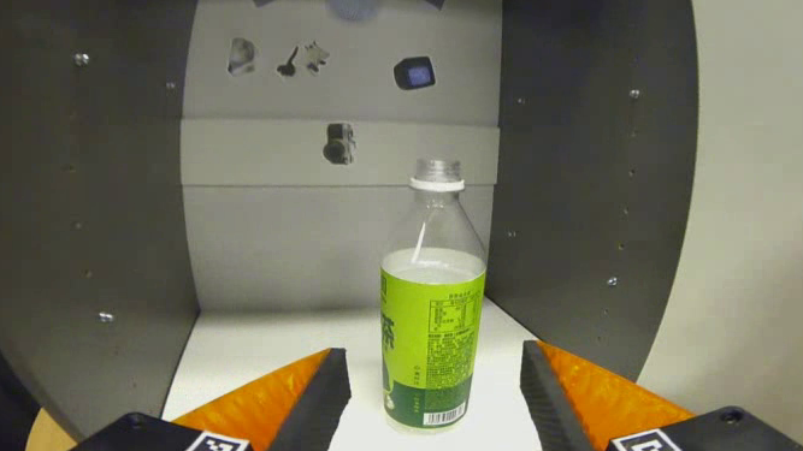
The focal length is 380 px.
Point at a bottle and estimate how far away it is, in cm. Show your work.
Position in the image: (432, 255)
Opposite edges: (380, 290), (482, 300)
Size in the image = sqrt((482 - 380)^2 + (300 - 290)^2) = 102 px
True size: about 5.7 cm
Distance from the camera = focal length * true size / size in the image = 380 * 5.7 / 102 = 21.2 cm
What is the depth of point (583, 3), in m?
0.31
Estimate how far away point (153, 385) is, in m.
0.19
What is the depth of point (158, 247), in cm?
26.3
